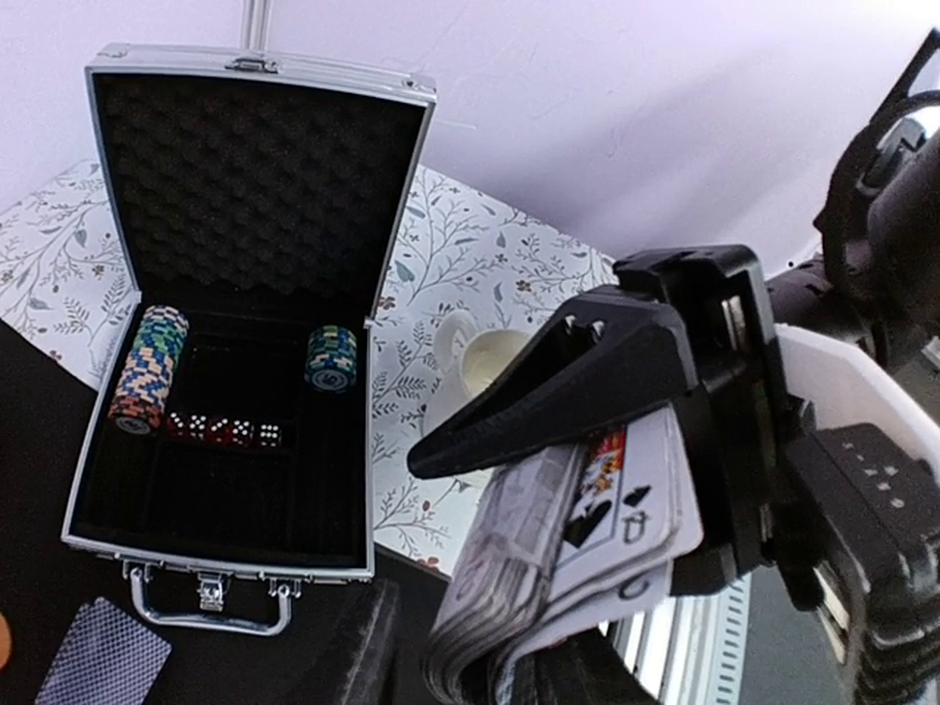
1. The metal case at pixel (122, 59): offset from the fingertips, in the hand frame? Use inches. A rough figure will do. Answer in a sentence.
Shift 7 inches left, 6 inches up and 7 inches forward.
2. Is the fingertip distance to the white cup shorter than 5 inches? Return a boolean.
false
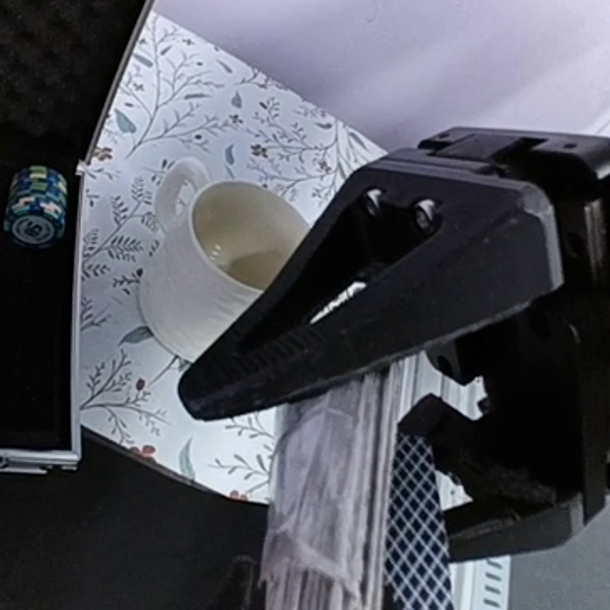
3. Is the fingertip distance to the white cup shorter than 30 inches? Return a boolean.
true
